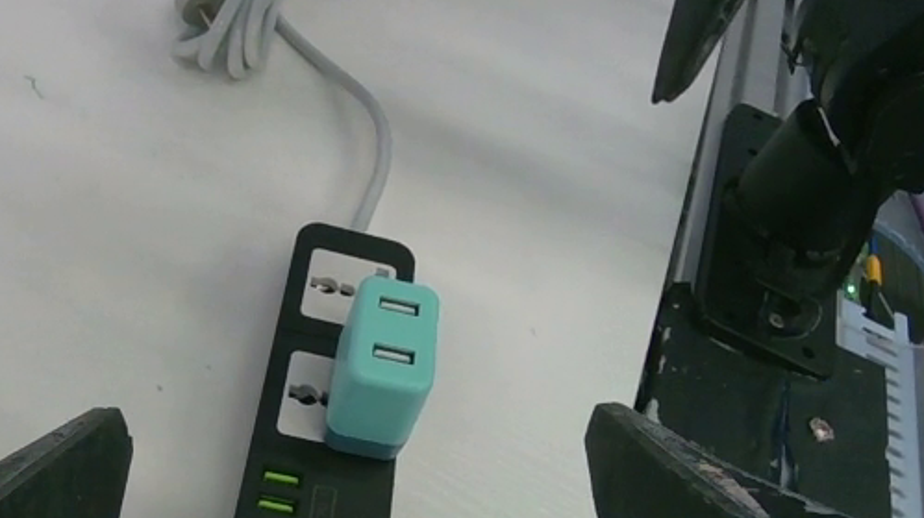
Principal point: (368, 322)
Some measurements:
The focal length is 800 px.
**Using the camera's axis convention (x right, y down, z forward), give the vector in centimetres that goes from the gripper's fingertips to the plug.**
(0.5, -0.6, 8.0)

